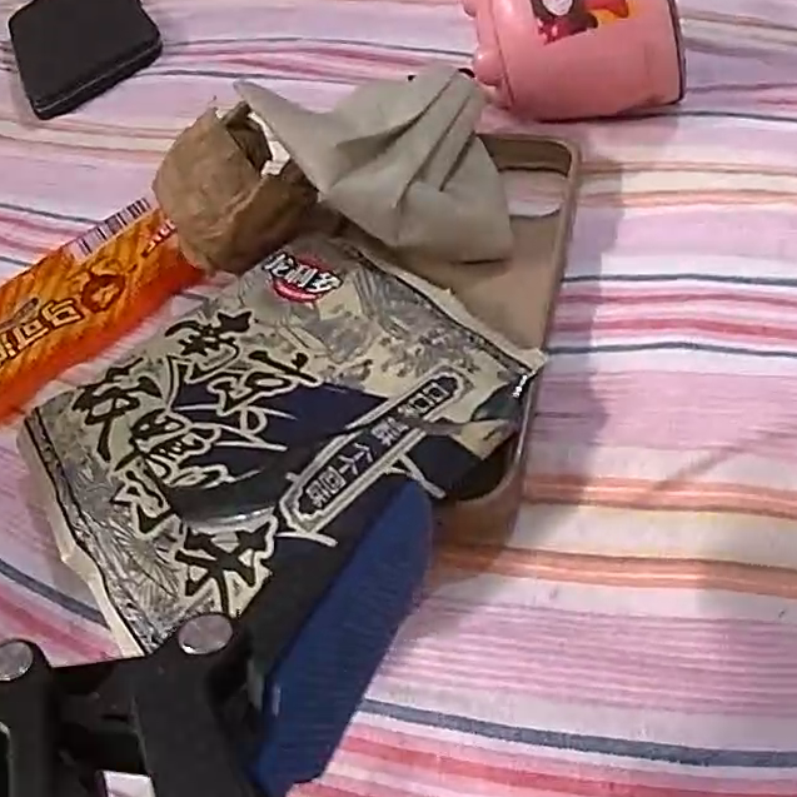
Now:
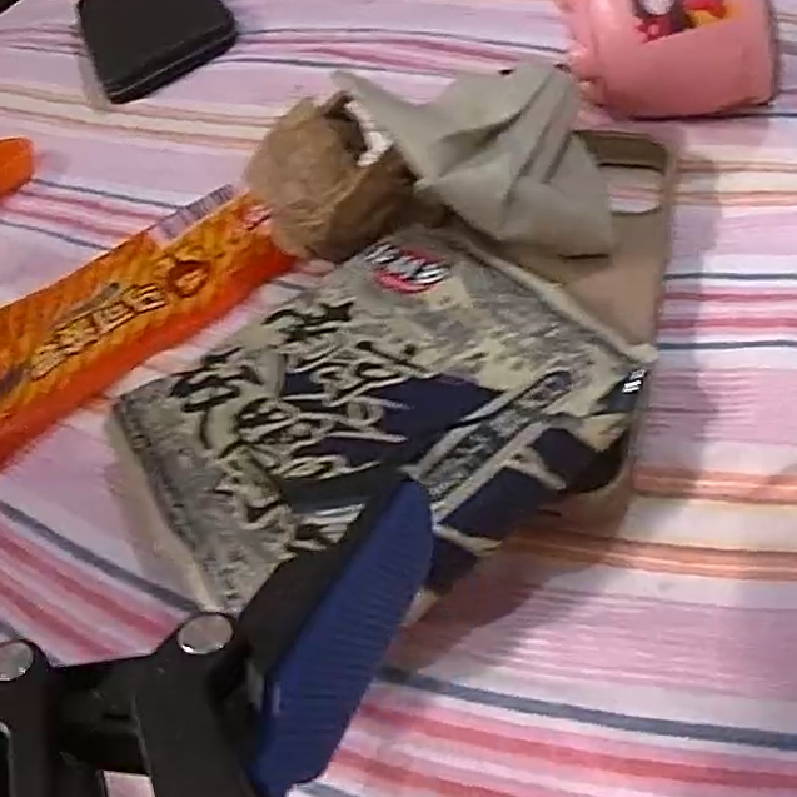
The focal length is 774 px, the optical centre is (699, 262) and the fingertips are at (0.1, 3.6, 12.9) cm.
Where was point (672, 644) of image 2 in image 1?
[556, 654]
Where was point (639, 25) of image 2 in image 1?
[541, 27]
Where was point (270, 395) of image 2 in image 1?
[166, 406]
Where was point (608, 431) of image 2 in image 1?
[489, 437]
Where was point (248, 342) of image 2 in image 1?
[149, 353]
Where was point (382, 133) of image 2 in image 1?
[278, 142]
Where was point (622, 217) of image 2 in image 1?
[522, 220]
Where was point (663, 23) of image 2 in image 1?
[564, 23]
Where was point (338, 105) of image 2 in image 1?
[241, 115]
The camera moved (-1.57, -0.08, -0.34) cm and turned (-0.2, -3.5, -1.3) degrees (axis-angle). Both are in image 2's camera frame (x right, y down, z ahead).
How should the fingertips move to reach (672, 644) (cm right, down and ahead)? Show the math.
Match in image 1: (556, 654)
Lens distortion: too large to triangulate
Depth by eye ≈ 14.2 cm
Right of the camera ≈ -0.5 cm
Down from the camera ≈ 7.7 cm
From the fingertips = (right, down, depth) - fingertips = (-0.5, 7.7, 14.2) - (0.1, 3.6, 12.9) = (-0.6, 4.1, 1.3) cm
If I closed now, would that point be between the fingertips? no
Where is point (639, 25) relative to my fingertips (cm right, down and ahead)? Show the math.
Match in image 1: (541, 27)
Lens distortion: too large to triangulate
Depth by eye ≈ 25.9 cm
Right of the camera ≈ -2.1 cm
Down from the camera ≈ -8.2 cm
From the fingertips = (right, down, depth) - fingertips = (-2.1, -8.2, 25.9) - (0.1, 3.6, 12.9) = (-2.2, -11.8, 13.0) cm
If I closed now, would that point be between the fingertips? no
